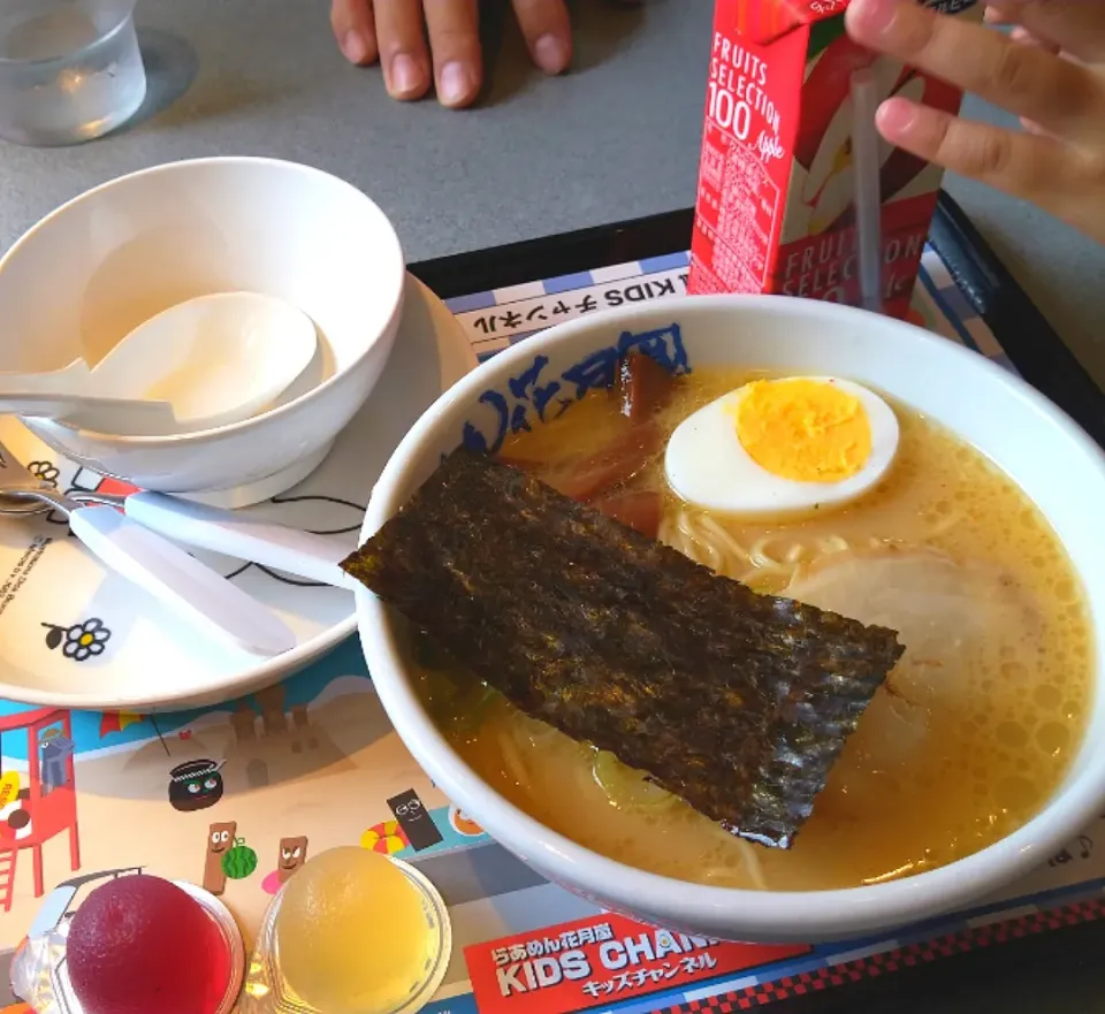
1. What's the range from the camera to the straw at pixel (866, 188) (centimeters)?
42.2 cm
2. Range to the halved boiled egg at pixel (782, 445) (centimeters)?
40.0 cm
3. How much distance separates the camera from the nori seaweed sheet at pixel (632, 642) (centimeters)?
35.0 cm
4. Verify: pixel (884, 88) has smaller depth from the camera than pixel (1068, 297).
yes
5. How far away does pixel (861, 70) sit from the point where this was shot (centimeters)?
39.7 cm
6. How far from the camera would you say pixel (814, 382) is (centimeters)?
40.5 cm
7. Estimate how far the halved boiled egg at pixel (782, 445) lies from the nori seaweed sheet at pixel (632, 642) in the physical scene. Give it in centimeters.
7.7 cm
